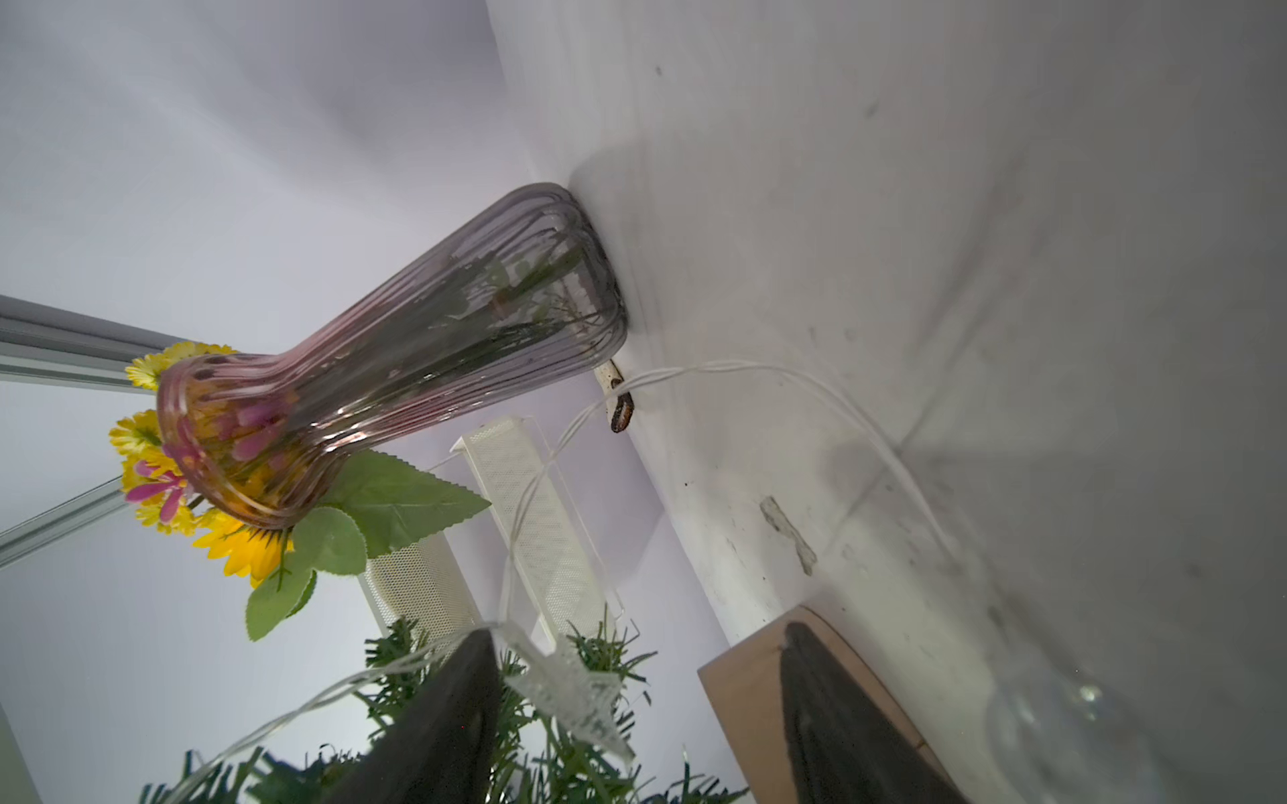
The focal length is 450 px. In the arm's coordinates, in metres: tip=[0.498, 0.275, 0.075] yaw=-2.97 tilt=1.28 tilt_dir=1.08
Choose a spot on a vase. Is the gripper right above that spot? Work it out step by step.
Vase: pixel (503, 313)
Spot straight below the gripper: (867, 521)
Offset right in the image: about -0.140 m
Offset up in the image: about -0.112 m (measured parallel to the ground, though from here the point appears above the landing spot)
Image right, in the arm's axes = (cos(yaw), sin(yaw)) = (cos(-2.97), sin(-2.97)) = (-0.985, -0.171)
Image up, in the arm's axes = (-sin(yaw), cos(yaw)) = (0.171, -0.985)
Move = offset right * image right + offset up * image up = -0.140 * (-0.985, -0.171) + (-0.112) * (0.171, -0.985) = (0.119, 0.134) m
Target = tip + move = (0.498, 0.275) + (0.119, 0.134) = (0.617, 0.409) m
Distance to move = sqrt(0.119^2 + 0.134^2) = 0.179 m
Lined up (within 0.02 m)? 0.179 >= 0.02, so no
